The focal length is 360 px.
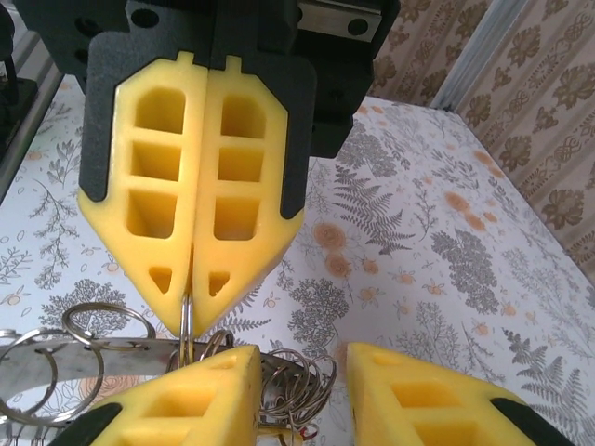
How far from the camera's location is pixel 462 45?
2.441 ft

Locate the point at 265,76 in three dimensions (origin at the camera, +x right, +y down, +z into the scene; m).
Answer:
(-0.008, -0.035, 0.086)

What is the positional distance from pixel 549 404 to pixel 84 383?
0.41m

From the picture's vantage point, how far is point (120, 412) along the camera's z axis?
0.201 ft

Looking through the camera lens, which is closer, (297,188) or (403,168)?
(297,188)

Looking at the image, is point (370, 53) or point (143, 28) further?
point (370, 53)

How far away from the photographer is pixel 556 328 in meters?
0.42

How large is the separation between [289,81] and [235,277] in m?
0.05

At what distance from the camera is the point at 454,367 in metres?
0.35

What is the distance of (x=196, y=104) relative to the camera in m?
0.08

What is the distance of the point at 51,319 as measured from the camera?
27.5 centimetres

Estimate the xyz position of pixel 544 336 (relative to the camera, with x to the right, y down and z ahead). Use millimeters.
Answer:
(278, 130, 409)

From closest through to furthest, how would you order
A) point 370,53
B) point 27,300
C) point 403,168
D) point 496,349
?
point 370,53 < point 27,300 < point 496,349 < point 403,168

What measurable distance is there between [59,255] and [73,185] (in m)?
0.09

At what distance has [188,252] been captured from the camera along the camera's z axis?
0.270 feet

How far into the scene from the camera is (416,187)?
53.5 centimetres

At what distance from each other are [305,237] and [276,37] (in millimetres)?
324
